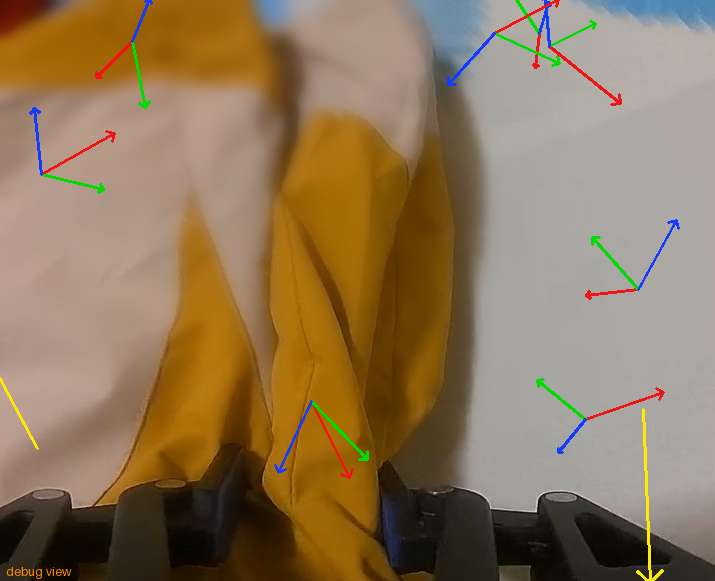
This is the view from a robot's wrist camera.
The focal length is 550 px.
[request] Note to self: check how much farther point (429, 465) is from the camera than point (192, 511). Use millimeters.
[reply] Compared with point (192, 511), point (429, 465) is farther from the lens by 93 millimetres.
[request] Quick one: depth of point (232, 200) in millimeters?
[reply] The distance between the lens and point (232, 200) is 171 millimetres.
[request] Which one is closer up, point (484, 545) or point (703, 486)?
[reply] Out of point (484, 545) and point (703, 486), closest to the camera is point (484, 545).
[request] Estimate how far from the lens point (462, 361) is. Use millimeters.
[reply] The estimated depth of point (462, 361) from the camera is 200 millimetres.
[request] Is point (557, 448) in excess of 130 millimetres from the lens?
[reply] yes
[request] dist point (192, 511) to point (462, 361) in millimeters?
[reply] Measured in 3D, the distance from point (192, 511) to point (462, 361) is 129 millimetres.
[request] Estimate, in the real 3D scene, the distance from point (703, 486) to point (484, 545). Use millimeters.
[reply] A straight line from point (703, 486) to point (484, 545) would be 123 millimetres long.
